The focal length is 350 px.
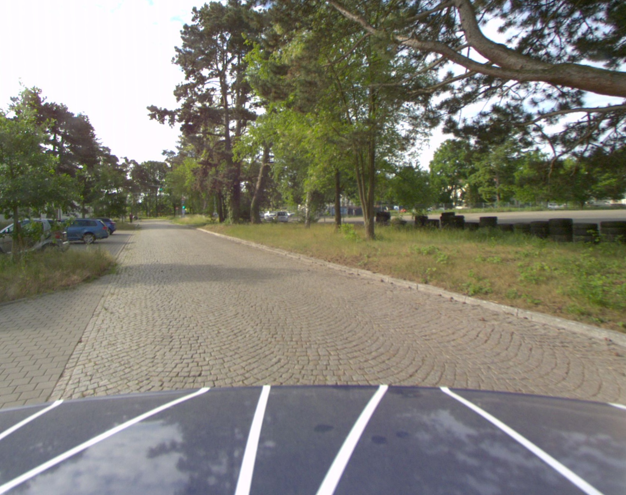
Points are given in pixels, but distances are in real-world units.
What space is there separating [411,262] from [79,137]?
46632mm

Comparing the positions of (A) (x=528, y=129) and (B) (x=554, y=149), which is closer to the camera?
(A) (x=528, y=129)

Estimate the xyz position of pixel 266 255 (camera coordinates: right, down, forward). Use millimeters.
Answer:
(-2002, 306, 13811)

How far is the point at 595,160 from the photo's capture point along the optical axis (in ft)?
33.5

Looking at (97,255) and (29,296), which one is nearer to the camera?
(29,296)

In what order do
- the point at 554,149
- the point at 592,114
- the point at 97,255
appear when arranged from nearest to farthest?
the point at 592,114, the point at 97,255, the point at 554,149

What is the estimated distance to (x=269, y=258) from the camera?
499 inches

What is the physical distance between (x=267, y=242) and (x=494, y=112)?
409 inches

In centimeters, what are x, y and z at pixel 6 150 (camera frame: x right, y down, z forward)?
(-854, -264, 832)

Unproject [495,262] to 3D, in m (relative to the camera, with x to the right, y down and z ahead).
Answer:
(4.38, 0.30, 9.35)

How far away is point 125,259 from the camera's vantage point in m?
13.2

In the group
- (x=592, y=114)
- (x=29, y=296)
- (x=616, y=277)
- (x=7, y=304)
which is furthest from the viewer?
(x=592, y=114)

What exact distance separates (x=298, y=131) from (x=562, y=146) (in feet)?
27.4

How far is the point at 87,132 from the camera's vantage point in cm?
4093

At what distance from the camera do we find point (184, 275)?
30.2ft

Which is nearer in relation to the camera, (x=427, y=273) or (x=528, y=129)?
(x=427, y=273)

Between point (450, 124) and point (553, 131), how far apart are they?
3.68m

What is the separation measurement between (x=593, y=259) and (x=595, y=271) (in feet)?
4.85

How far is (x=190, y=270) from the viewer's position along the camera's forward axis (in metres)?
10.1

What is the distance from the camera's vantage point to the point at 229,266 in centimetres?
1058

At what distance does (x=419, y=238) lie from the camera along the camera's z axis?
1498 centimetres

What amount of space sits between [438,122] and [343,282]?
6.99 m

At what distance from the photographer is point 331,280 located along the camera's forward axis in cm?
876
